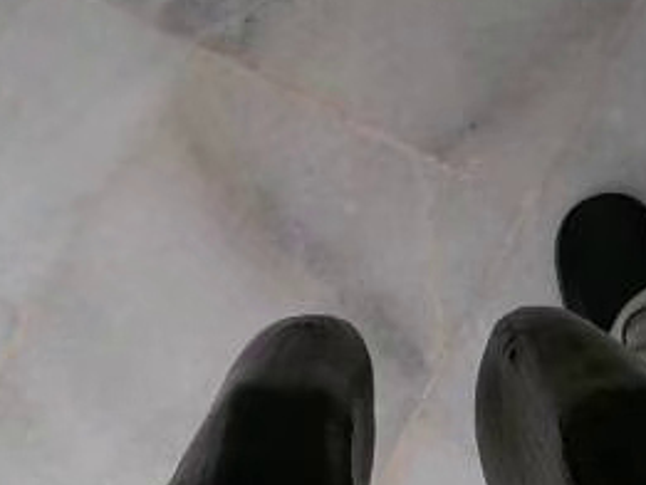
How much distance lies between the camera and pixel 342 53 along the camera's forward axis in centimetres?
67.5

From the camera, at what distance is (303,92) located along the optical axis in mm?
683

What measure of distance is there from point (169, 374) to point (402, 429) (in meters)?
0.170

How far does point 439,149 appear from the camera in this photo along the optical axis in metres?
0.656

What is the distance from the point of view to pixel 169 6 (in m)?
0.711

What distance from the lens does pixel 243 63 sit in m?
0.695

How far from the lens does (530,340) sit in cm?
8.8

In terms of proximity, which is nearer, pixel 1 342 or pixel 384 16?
pixel 384 16

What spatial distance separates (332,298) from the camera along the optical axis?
67.4cm

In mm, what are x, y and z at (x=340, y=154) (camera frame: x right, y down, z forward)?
(12, -58, 675)

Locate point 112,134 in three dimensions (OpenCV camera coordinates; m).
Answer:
(-0.149, -0.076, 0.722)

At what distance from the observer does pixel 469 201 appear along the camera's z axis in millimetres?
650

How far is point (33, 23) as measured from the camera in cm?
74.2

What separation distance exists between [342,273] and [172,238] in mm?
126

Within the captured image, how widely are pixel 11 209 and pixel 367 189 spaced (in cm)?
27.0

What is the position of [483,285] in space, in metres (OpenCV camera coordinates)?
(0.104, 0.029, 0.647)

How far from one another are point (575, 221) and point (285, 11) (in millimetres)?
240

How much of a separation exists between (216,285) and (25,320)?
0.152 meters

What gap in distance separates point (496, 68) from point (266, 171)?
16.8 centimetres
